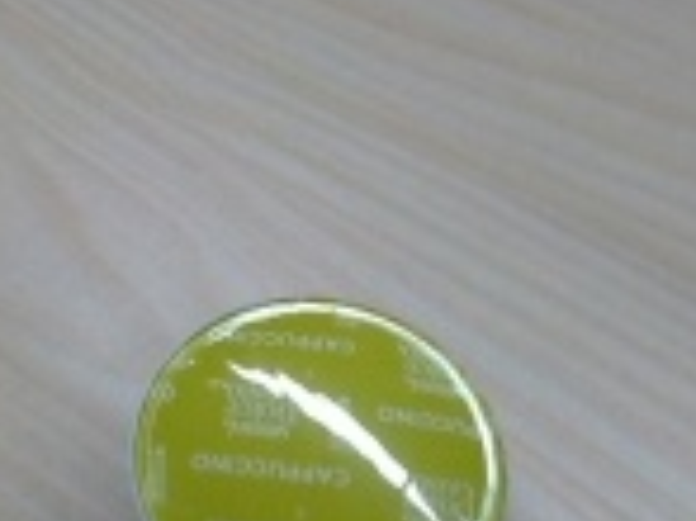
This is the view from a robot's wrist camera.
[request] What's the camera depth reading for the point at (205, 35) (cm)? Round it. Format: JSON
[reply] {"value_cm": 25}
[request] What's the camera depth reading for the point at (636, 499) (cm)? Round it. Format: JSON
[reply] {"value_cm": 19}
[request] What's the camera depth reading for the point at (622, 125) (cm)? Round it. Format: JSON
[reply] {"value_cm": 25}
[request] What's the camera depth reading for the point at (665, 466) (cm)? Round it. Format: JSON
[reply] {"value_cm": 20}
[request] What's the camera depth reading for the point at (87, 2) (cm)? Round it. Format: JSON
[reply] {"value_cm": 26}
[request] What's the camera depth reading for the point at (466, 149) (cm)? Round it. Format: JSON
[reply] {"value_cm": 24}
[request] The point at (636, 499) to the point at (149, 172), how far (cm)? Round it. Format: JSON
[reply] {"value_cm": 12}
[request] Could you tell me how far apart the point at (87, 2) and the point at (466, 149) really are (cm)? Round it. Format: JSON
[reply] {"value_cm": 10}
